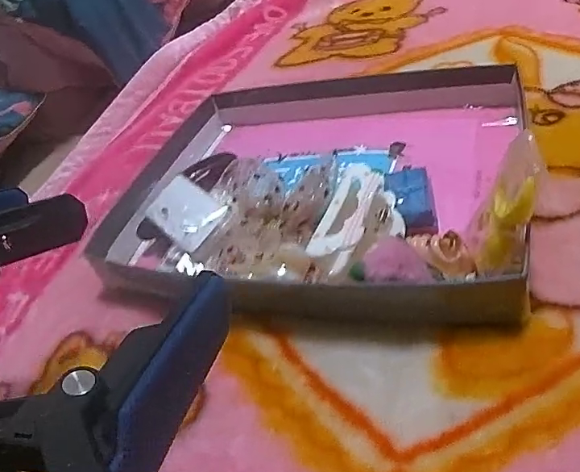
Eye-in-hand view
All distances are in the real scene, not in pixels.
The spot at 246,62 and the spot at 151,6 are 17.2 cm apart.
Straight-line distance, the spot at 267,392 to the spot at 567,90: 34.1 cm.
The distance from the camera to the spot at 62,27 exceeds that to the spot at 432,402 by 34.4 cm.
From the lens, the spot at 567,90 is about 36.2 cm away.
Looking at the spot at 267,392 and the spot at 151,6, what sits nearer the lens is the spot at 267,392.
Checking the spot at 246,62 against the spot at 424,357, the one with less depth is the spot at 424,357.
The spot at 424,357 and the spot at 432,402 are 2.8 cm apart.
